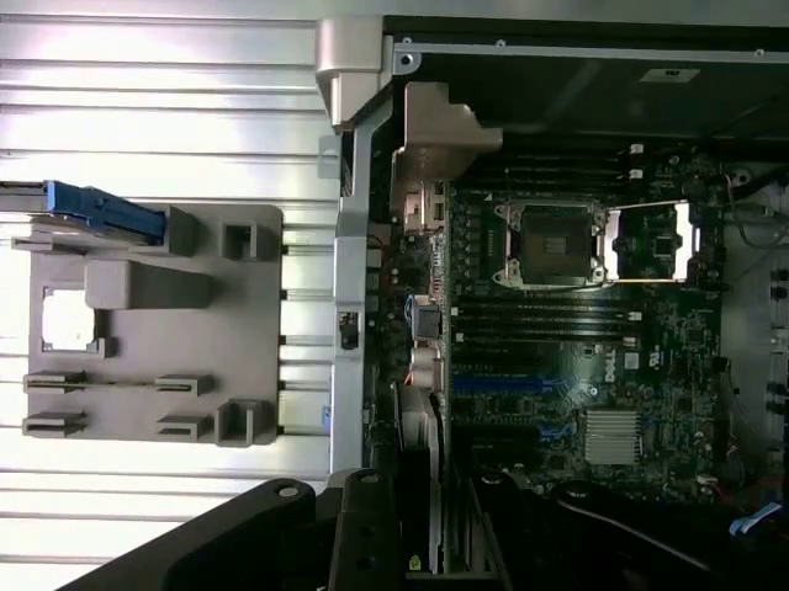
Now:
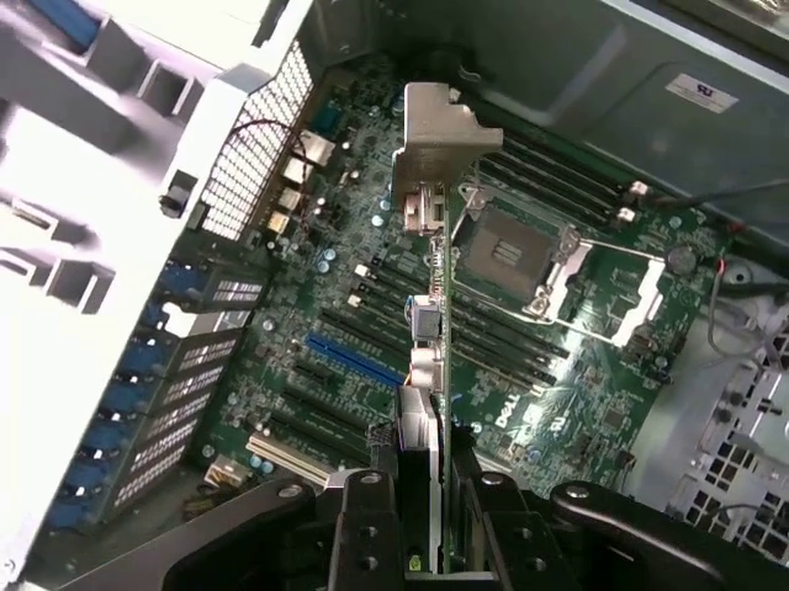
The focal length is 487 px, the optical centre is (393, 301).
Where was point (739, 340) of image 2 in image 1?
[764, 228]
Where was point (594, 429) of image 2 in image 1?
[684, 350]
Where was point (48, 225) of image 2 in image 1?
[190, 387]
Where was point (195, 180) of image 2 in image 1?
[356, 314]
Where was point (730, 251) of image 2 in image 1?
[726, 162]
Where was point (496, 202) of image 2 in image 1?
[529, 209]
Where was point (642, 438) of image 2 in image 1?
[725, 340]
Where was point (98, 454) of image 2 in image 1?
hidden
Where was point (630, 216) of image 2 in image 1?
[640, 174]
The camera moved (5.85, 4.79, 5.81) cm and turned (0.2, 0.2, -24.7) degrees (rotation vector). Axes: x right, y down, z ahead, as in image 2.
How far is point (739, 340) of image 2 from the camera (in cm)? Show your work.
Match in image 1: (764, 228)
Lens distortion: small
Corrected for the turn = (764, 228) rotated by (-0.2, -0.2, 24.7) degrees = (758, 391)
Parallax in y = 391 − 340 = 51 px
Pixels from centre = 391 − 301 = 90 px
Depth = (focal length × move down − pixels from centre × move ahead) ÷ parallax = (487 × 4.79 − 90 × 5.81) ÷ 51 = (2332.73 − 522.9) ÷ 51 = 1809.83 ÷ 51 = 35.5 cm
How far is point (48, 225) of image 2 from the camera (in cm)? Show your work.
Match in image 1: (190, 387)
Lens distortion: small
Corrected for the turn = (190, 387) rotated by (-0.2, -0.2, 24.7) degrees = (170, 296)
Parallax in x = 170 − 48 = 122 px
Pixels from centre = 170 − 393 = -223 px
Depth = (focal length × move right − pixels from centre × move ahead) ÷ parallax = (487 × 5.85 − (-223) × 5.81) ÷ 122 = (2848.95 − (-1295.63)) ÷ 122 = 4144.58 ÷ 122 = 34.0 cm
